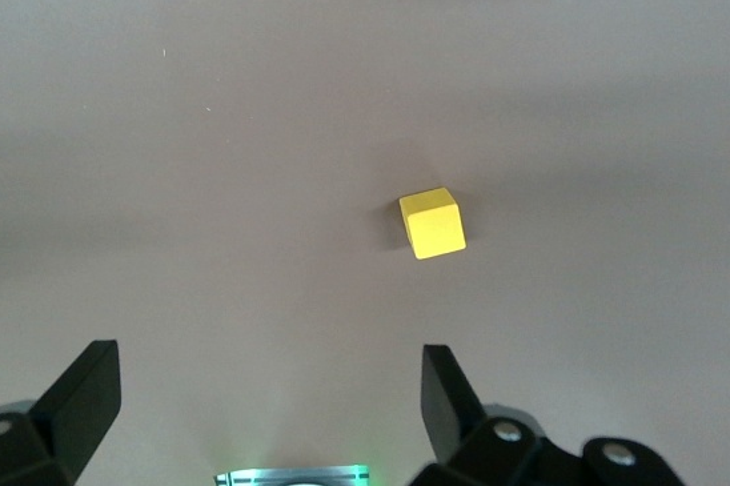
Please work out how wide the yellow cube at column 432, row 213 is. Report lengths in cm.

About 5 cm.

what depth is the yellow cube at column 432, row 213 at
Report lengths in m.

About 0.49 m.

